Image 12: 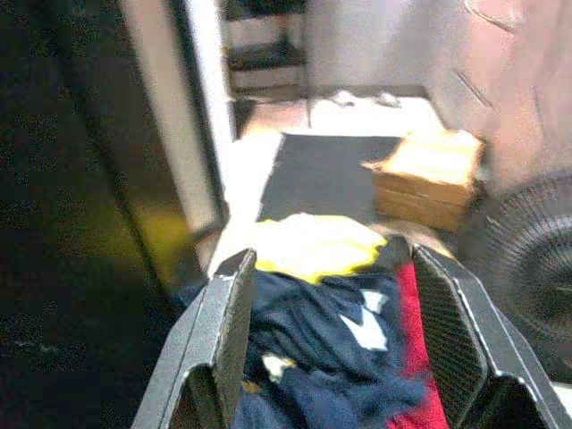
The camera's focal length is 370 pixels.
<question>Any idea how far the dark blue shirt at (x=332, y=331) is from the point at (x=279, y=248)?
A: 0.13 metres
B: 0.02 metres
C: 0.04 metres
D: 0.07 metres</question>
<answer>A</answer>
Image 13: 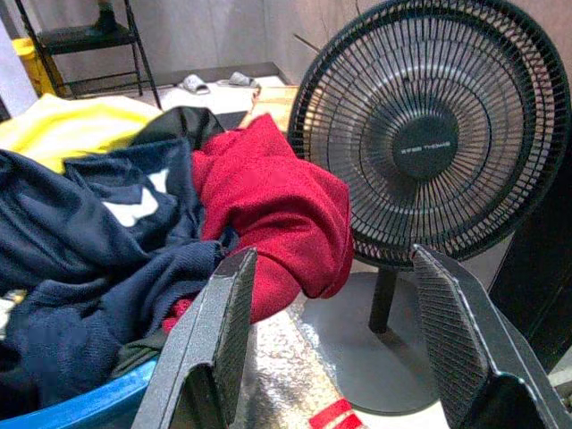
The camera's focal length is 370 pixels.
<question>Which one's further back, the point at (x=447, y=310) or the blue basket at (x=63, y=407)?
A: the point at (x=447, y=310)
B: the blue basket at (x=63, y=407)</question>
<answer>B</answer>
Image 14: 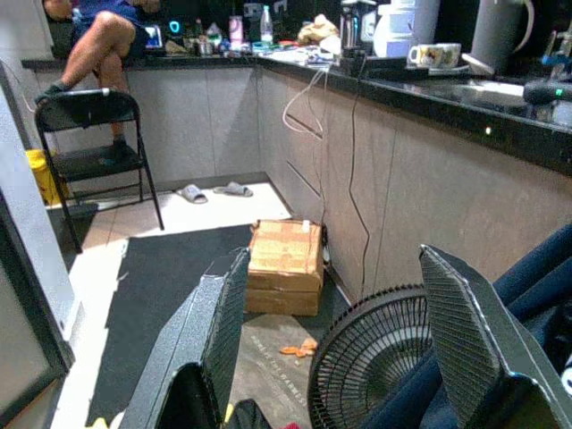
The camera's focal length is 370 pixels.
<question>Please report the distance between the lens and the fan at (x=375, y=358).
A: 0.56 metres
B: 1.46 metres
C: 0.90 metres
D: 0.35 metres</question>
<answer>A</answer>
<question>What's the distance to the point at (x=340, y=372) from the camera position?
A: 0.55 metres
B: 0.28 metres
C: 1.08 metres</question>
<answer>A</answer>
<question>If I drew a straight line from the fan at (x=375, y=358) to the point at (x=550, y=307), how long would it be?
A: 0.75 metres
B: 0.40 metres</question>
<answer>B</answer>
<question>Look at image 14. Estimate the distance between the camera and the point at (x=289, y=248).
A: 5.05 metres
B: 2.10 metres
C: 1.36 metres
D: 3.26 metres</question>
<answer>C</answer>
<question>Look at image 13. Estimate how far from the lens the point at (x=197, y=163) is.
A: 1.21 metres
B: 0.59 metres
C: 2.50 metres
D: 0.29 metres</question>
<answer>D</answer>
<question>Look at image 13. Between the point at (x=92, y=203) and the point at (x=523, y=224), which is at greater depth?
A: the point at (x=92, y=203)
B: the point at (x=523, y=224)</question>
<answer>B</answer>
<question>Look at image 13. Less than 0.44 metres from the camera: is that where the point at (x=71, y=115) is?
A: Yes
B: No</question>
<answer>A</answer>
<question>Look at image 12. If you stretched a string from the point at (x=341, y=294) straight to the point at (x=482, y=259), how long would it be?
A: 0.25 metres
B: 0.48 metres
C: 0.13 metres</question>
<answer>A</answer>
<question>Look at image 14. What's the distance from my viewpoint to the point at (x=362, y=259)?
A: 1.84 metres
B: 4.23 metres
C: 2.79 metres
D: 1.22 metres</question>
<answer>D</answer>
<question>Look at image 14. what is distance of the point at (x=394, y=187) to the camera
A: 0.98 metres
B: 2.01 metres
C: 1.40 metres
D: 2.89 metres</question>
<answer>A</answer>
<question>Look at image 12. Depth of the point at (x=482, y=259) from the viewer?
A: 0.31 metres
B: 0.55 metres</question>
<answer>B</answer>
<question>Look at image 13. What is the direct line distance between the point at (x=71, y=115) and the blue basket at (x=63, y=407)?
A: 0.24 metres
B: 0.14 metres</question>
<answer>A</answer>
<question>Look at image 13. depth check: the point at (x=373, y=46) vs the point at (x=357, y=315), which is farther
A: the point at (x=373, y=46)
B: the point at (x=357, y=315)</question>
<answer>B</answer>
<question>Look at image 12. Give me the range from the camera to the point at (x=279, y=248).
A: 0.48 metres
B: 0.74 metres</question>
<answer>A</answer>
